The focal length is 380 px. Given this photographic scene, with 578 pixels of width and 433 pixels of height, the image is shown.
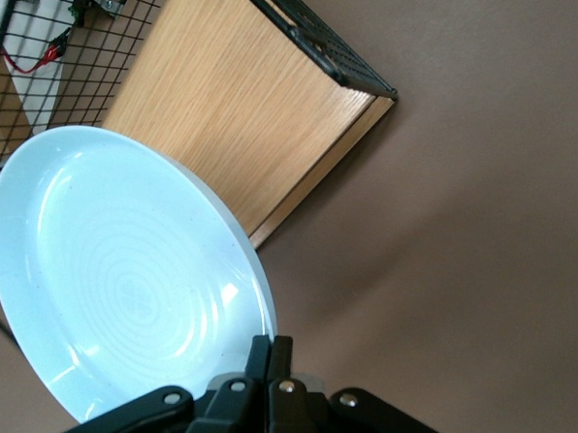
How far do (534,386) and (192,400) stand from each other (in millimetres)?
445

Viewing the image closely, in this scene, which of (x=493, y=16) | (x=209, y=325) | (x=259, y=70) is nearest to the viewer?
(x=209, y=325)

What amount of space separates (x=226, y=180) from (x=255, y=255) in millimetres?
136

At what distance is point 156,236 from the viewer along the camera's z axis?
0.187 m

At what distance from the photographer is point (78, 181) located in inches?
7.62

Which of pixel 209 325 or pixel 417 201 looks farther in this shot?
pixel 417 201

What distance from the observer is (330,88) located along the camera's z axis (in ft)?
0.794

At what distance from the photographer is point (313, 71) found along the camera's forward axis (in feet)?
0.795

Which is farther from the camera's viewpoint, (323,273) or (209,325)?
(323,273)

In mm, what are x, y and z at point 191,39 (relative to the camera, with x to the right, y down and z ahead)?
(-68, -125, 267)

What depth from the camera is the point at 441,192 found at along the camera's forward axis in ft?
1.281

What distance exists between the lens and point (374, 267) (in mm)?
439

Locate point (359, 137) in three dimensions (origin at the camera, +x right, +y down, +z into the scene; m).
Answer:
(0.074, -0.083, 0.392)

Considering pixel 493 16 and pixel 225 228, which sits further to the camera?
pixel 493 16

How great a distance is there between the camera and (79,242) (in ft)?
0.685

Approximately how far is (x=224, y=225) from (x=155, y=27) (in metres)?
0.195

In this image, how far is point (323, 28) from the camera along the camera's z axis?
37.6 cm

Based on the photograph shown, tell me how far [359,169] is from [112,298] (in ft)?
0.943

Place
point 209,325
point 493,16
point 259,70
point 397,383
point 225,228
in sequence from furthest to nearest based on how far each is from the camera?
point 397,383, point 493,16, point 259,70, point 209,325, point 225,228

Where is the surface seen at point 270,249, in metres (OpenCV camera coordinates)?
(-0.024, 0.043, 0.485)

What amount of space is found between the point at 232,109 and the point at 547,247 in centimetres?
33.3

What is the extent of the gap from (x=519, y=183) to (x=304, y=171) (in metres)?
0.237

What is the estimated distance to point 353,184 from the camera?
42.2 cm
